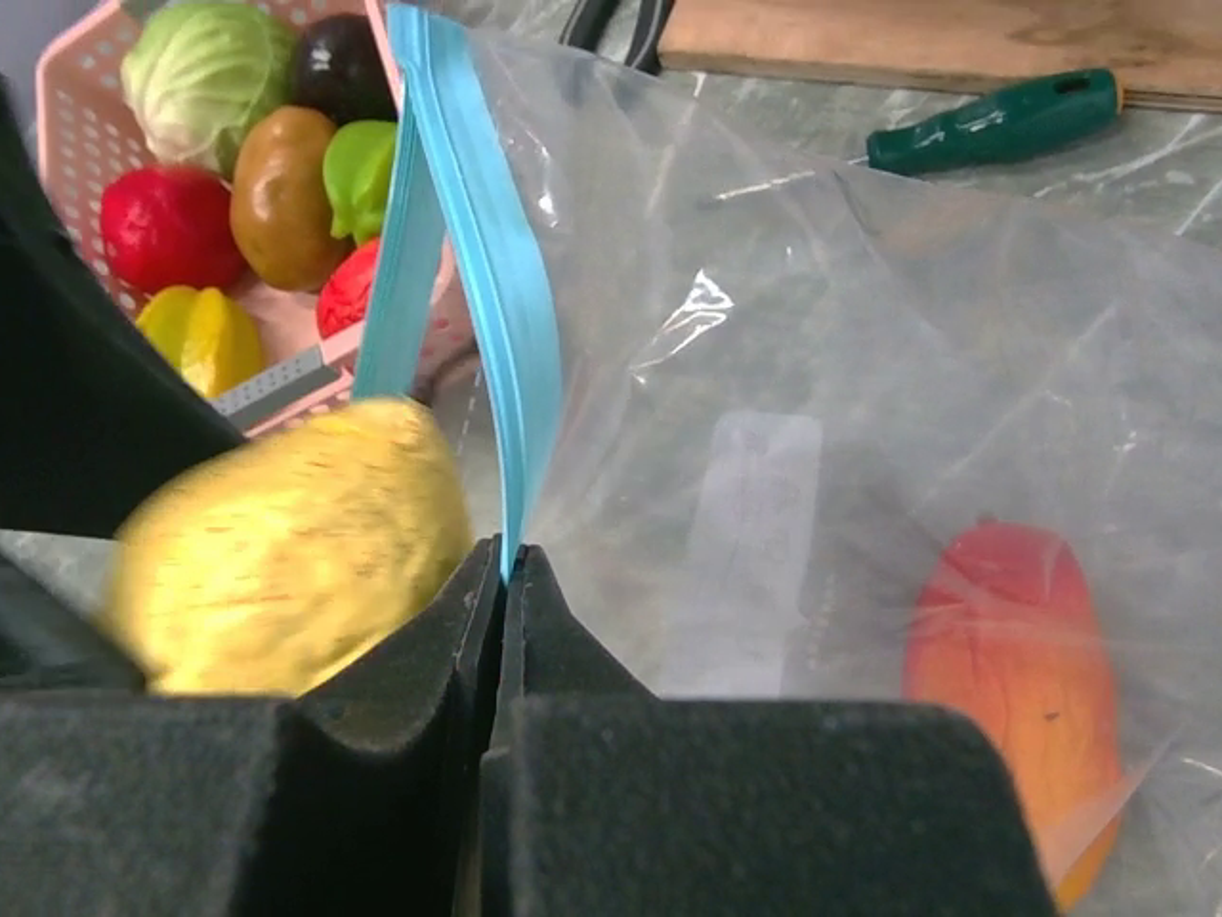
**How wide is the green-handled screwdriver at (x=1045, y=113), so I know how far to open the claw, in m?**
0.025 metres

